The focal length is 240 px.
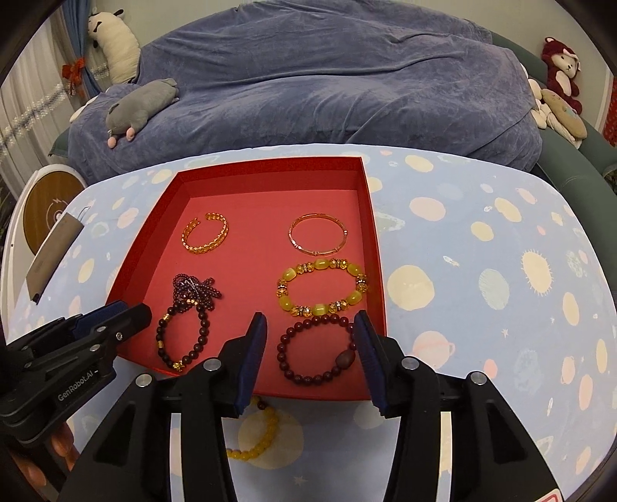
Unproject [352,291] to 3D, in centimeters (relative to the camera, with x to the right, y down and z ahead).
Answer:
(3.8, 2.8, 21.1)

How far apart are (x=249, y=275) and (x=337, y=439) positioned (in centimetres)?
16.9

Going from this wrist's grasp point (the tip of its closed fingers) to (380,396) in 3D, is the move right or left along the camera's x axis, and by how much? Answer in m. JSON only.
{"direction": "right", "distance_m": 0.023}

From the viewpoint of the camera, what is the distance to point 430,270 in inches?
8.60

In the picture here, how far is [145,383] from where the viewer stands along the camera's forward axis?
0.200 ft

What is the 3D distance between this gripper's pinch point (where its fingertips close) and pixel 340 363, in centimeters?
6.4

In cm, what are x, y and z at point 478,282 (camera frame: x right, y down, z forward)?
(17.7, 2.4, 20.5)

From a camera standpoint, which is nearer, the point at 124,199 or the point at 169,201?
the point at 169,201

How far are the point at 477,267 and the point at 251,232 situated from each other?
257 mm

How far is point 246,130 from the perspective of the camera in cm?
71.1

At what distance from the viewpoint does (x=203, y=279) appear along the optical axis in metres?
0.231

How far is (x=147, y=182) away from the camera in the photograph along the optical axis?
0.369 m

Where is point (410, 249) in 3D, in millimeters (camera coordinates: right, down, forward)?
(106, -11, 235)

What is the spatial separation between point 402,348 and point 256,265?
0.159 metres

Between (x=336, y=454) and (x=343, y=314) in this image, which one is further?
(x=343, y=314)

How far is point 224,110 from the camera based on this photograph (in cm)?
70.3

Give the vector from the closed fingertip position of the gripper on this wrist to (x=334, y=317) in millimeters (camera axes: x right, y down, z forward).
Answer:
(20, 11, 64)

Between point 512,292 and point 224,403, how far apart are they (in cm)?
28.4

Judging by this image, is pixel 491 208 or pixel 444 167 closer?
pixel 491 208

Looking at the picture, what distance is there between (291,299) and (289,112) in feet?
2.302

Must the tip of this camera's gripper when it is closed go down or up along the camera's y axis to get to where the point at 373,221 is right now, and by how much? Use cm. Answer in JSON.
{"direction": "up", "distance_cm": 6.8}

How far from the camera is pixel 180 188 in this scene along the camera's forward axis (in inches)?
11.13

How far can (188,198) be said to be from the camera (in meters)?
0.308

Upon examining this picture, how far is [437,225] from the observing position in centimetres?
25.2

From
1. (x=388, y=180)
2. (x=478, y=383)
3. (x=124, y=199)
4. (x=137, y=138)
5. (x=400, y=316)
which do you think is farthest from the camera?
(x=137, y=138)

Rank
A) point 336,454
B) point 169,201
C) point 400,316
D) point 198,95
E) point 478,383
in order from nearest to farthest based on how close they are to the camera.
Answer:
point 478,383
point 336,454
point 400,316
point 169,201
point 198,95

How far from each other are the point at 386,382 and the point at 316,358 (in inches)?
4.61
